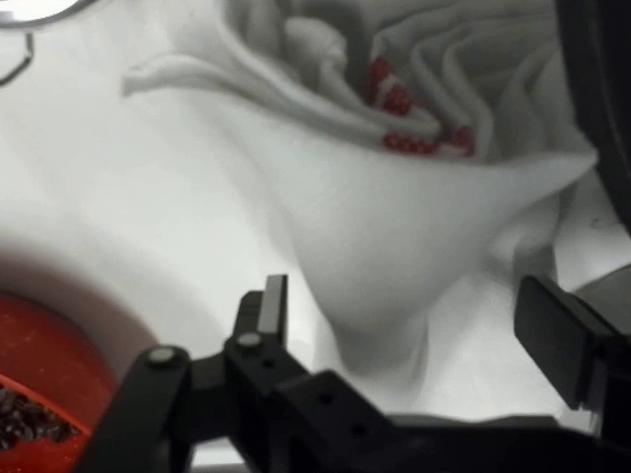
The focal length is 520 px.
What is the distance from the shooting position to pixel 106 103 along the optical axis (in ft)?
0.568

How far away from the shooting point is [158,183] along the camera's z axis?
0.633 ft

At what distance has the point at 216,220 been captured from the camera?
0.202 meters

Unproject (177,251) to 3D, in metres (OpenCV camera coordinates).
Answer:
(-0.058, 0.006, 0.215)

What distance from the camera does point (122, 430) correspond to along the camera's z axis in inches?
3.49

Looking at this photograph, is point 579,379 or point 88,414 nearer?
point 579,379

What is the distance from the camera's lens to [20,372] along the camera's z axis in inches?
7.53

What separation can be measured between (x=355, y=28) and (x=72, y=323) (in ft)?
0.631

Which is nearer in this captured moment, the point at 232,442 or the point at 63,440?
the point at 232,442

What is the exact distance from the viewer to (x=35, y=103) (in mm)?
176

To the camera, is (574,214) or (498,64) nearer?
(498,64)

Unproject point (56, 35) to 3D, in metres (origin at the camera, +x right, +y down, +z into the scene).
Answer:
(-0.080, -0.062, 0.159)

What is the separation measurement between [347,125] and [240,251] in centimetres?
9.5

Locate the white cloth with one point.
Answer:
(375, 219)

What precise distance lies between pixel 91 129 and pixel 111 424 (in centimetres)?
12.2

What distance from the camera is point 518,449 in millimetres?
91

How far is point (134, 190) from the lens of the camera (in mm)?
196

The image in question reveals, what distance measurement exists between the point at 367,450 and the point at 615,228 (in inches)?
5.21
